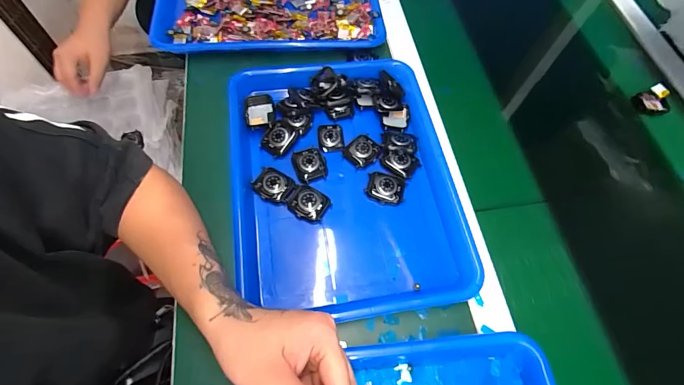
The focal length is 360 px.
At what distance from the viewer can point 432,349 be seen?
334 mm

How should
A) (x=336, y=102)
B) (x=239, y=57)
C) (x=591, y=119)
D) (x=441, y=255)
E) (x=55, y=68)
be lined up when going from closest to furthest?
(x=441, y=255)
(x=336, y=102)
(x=239, y=57)
(x=55, y=68)
(x=591, y=119)

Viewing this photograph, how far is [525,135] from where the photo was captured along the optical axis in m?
0.803

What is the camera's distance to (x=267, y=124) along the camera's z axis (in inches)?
17.32

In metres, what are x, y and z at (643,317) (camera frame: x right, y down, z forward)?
(0.696, 0.290, 0.826)

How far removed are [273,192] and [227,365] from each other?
204 millimetres

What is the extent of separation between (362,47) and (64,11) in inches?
42.73

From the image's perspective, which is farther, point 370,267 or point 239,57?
point 239,57

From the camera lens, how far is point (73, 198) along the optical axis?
12.09 inches

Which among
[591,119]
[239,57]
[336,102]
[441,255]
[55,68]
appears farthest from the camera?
[591,119]

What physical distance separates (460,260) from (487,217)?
0.083 meters

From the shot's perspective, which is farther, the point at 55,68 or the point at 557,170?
the point at 557,170

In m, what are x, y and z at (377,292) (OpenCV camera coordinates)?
(0.038, 0.105, 0.375)

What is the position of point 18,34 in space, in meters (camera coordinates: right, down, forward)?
(-0.816, -0.398, 0.900)

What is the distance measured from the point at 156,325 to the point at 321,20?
0.484m

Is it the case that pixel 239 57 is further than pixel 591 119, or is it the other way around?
pixel 591 119

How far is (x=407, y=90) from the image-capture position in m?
0.501

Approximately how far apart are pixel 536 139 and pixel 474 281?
551 mm

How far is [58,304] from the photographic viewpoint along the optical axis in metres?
0.321

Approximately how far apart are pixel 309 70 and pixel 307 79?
13mm

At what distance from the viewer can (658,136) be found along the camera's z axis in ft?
1.653

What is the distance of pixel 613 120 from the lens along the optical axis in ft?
2.174

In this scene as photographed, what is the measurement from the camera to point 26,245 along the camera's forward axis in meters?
0.280
